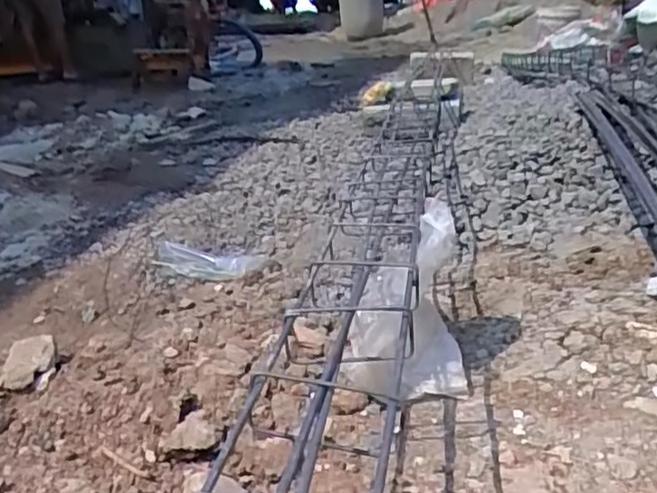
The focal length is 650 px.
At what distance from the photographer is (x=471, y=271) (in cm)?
124.6

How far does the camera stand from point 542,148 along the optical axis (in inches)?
61.24

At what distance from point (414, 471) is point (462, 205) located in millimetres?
829

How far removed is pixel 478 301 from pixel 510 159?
20.37 inches

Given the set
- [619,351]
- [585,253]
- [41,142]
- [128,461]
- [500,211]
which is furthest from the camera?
[41,142]

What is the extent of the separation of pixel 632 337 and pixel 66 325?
994mm

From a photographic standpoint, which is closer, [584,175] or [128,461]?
[128,461]

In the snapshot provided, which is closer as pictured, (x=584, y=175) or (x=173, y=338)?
(x=173, y=338)

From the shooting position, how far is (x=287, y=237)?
60.69 inches

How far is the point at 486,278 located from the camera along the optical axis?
4.025 feet

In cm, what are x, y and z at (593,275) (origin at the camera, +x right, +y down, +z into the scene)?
(49.6, 5.4, 121.5)

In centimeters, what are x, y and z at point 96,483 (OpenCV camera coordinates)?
(-27.8, 28.4, 78.2)

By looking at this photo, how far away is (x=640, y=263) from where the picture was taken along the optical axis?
1.25m

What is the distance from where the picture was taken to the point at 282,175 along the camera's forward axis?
1877mm

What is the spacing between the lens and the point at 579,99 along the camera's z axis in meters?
1.62

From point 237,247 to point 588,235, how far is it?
0.77 meters

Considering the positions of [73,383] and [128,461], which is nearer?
[128,461]

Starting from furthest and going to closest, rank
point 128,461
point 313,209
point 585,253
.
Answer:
point 313,209
point 585,253
point 128,461

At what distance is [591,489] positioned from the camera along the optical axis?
2.490 ft

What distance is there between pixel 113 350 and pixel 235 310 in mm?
213

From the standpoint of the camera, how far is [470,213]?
1509mm

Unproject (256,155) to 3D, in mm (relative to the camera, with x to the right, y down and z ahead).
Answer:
(-235, -299, 2148)

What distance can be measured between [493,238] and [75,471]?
0.99 metres
